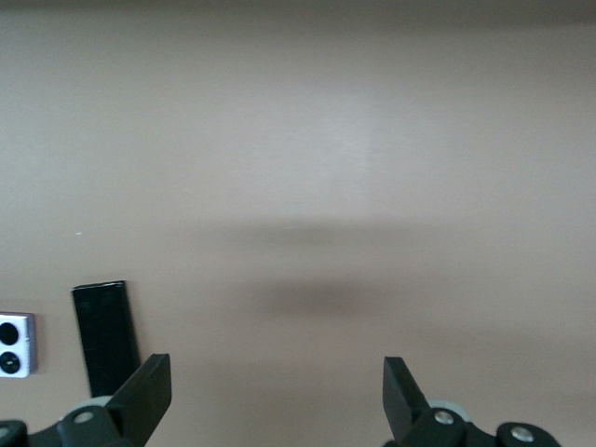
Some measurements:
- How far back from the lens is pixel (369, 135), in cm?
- I'd say 42.6 centimeters.
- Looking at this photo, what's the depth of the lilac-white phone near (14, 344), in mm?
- That's 480 millimeters.
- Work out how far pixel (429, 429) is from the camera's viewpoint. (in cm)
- Close to 9.9 centimeters.
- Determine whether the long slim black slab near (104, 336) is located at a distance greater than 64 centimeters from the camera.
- No.
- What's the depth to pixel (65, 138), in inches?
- Somewhere near 17.8 inches.
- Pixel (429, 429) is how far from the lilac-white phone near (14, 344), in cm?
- Straight line: 57.6 centimeters.
